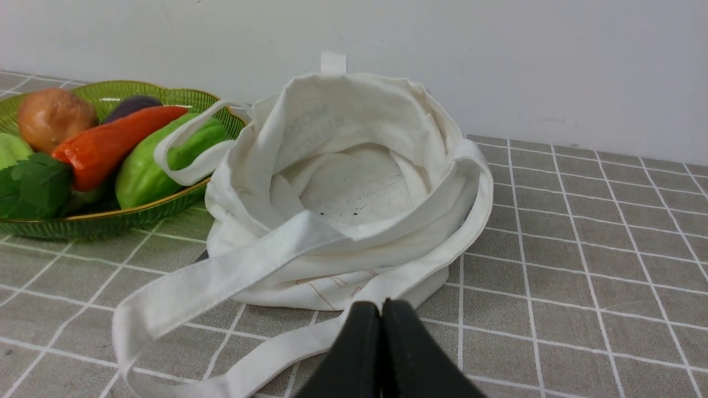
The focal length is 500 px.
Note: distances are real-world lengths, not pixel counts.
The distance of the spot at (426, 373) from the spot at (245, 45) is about 21.3 inches.
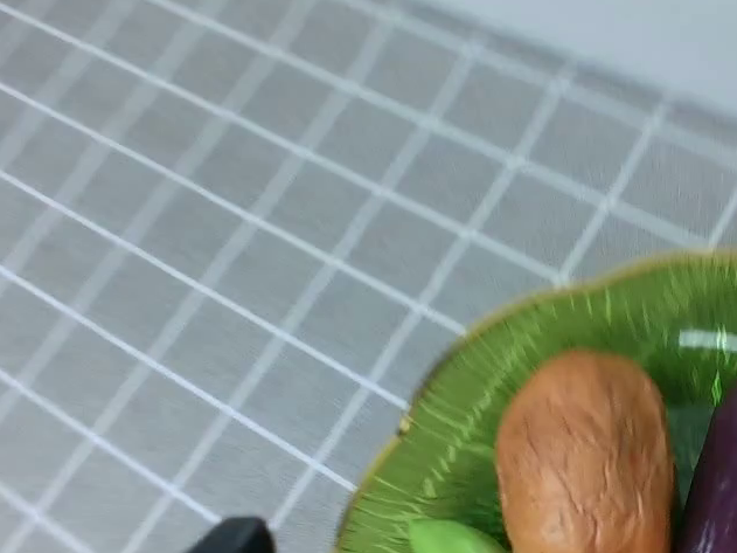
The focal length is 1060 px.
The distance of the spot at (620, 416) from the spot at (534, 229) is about 4.2 inches.
